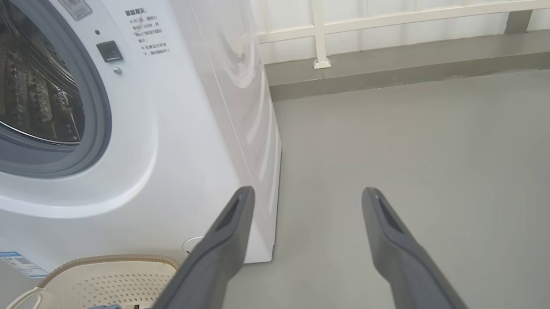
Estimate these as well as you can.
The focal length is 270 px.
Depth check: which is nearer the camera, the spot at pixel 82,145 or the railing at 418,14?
The closer one is the spot at pixel 82,145.
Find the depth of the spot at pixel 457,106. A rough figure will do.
80 cm from the camera.
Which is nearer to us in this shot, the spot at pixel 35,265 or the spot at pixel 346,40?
The closer one is the spot at pixel 35,265.
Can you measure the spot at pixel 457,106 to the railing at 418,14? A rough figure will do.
Around 37 cm.
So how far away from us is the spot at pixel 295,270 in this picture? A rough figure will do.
It's 53 cm away.
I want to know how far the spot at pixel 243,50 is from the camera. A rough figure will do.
Close to 49 cm.
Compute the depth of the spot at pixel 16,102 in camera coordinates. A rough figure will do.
49 cm.
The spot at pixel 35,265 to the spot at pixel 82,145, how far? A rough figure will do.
Looks like 39 cm.
